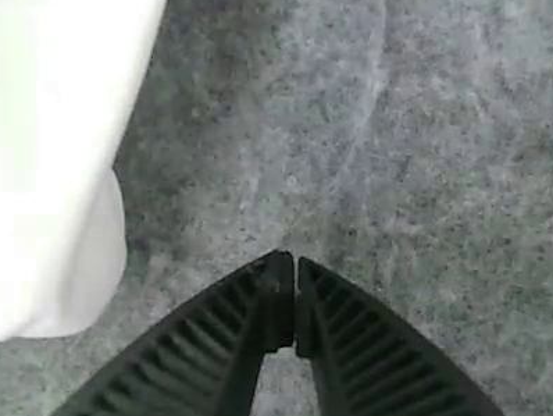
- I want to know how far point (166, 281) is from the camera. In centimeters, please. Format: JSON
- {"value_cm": 14.4}
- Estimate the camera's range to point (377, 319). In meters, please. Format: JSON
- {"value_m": 0.111}
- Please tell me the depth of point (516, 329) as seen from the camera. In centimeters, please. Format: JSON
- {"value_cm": 13.1}
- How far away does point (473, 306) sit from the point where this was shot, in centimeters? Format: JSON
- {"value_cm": 13.3}
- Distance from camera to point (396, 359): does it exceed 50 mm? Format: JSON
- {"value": true}
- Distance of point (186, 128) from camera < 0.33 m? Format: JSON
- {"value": true}
